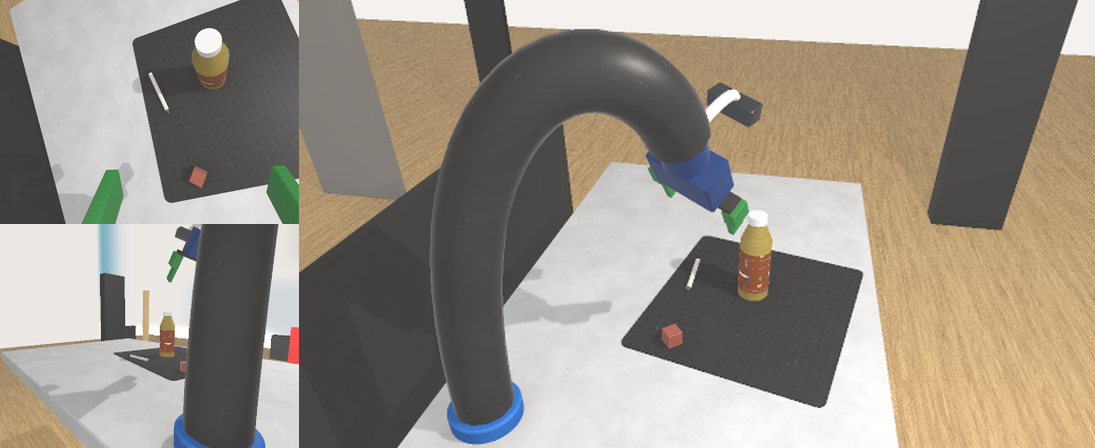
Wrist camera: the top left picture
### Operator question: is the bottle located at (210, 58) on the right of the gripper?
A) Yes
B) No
A

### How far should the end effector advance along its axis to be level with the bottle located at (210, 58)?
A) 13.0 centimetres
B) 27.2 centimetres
A

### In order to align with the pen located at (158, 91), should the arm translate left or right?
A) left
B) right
A

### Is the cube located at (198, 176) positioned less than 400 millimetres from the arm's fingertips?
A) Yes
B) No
A

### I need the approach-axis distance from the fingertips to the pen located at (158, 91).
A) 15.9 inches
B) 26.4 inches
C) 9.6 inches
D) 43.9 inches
C

